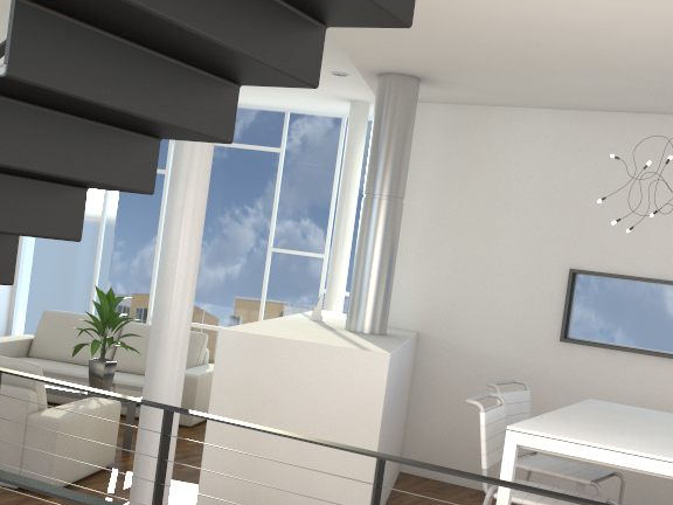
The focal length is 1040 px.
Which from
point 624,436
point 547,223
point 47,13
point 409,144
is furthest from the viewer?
point 547,223

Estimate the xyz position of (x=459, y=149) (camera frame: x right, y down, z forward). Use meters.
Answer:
(0.72, -0.60, 6.16)

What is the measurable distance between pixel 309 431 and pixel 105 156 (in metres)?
1.98

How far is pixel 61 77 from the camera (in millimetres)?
2232

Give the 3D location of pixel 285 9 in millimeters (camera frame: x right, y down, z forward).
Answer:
(-128, -604, 2600)

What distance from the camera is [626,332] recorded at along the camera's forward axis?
5.79 m

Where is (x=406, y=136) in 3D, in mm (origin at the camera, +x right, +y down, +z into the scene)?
(357, -602, 5435)

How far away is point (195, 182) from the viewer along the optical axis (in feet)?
12.4

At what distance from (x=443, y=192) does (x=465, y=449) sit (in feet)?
4.94

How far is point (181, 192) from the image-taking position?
3.77 metres

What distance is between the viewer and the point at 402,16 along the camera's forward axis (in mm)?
2647

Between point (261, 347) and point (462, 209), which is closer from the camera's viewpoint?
point (261, 347)

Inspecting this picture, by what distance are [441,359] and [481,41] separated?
225cm

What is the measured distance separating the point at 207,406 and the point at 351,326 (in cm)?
186

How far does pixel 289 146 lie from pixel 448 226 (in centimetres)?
312

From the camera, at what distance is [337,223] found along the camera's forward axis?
7.85 metres

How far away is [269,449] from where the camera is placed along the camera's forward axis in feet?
14.5

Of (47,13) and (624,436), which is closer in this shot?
(47,13)

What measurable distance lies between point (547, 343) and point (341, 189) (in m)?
2.48

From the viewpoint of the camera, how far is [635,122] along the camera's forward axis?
18.9 ft

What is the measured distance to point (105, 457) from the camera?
201 inches

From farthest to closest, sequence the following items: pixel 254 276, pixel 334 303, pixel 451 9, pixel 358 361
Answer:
pixel 254 276
pixel 334 303
pixel 358 361
pixel 451 9

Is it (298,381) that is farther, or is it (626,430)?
(298,381)
